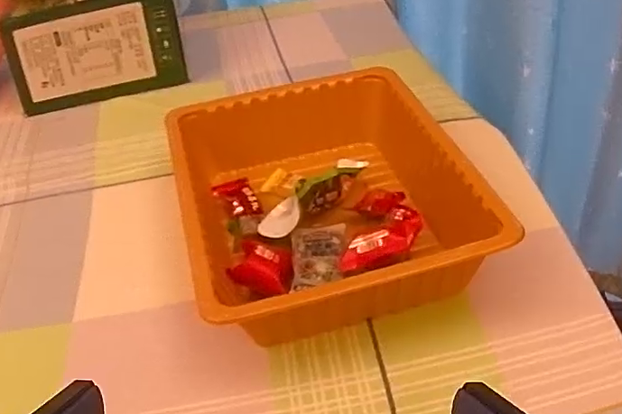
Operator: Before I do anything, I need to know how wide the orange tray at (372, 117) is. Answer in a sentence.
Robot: I'd say 8.5 in.
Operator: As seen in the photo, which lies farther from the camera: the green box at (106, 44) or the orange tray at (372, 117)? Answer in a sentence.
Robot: The farther one is the green box.
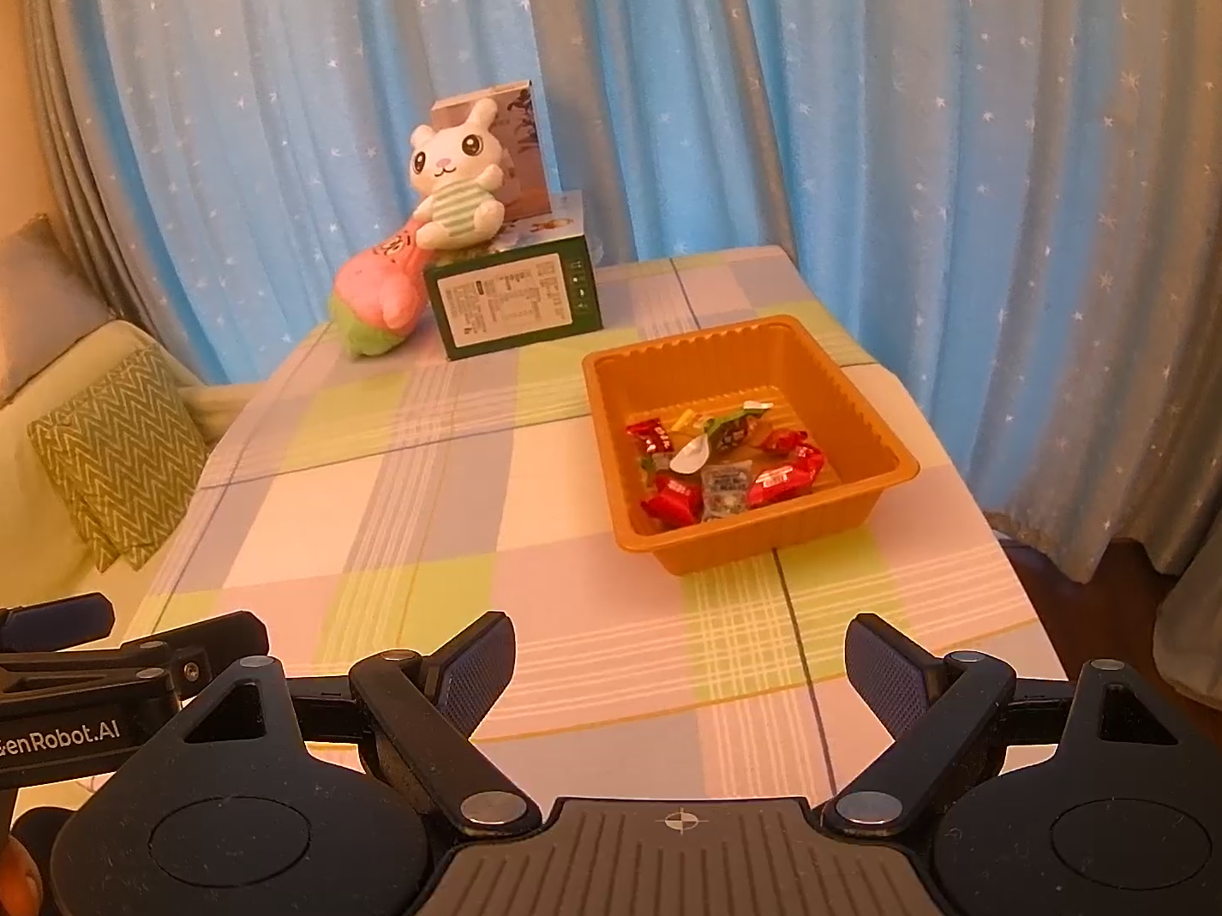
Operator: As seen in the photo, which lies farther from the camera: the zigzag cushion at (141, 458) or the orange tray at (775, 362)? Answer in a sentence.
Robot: The farther one is the zigzag cushion.
